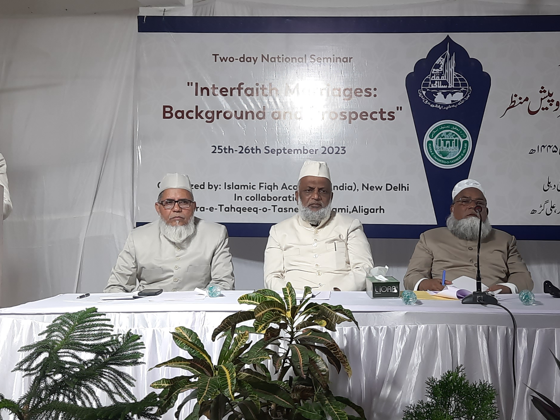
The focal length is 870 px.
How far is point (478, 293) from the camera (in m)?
3.483
